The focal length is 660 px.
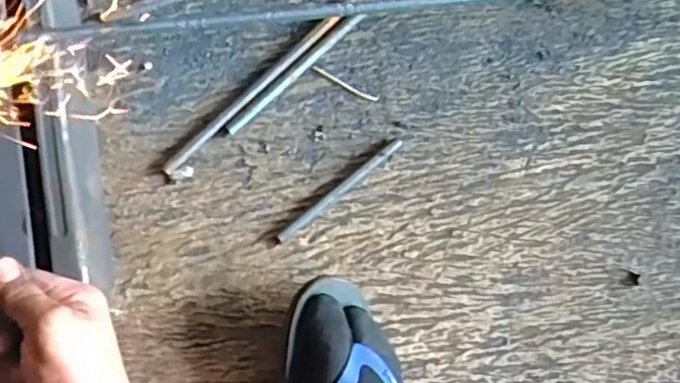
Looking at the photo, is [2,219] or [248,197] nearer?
[2,219]

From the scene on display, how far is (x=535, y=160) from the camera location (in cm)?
66.0

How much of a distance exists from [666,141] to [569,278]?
18.3cm

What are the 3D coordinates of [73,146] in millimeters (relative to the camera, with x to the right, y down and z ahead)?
(-225, -38, 553)

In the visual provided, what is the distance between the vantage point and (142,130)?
2.020 feet

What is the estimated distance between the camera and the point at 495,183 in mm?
651

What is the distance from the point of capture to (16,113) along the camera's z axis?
0.52 meters

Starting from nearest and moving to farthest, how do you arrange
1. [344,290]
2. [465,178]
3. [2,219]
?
1. [2,219]
2. [344,290]
3. [465,178]

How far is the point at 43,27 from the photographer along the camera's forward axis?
1.796 feet

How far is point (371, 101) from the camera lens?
65.0cm

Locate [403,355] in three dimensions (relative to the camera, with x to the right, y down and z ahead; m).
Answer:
(0.060, 0.154, 0.616)

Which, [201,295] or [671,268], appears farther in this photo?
[671,268]

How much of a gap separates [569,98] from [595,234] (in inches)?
5.57

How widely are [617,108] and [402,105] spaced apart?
0.749 ft

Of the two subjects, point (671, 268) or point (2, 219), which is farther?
point (671, 268)

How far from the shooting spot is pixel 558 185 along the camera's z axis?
0.66m

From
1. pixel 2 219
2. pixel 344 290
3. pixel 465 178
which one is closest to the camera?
pixel 2 219

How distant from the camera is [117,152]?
2.006 feet

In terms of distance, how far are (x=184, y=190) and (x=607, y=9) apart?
478 millimetres

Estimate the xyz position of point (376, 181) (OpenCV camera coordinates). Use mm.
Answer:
(36, -10, 637)

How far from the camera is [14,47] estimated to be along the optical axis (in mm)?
531

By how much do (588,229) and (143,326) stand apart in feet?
1.43

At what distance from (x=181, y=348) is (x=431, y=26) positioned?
0.40 m
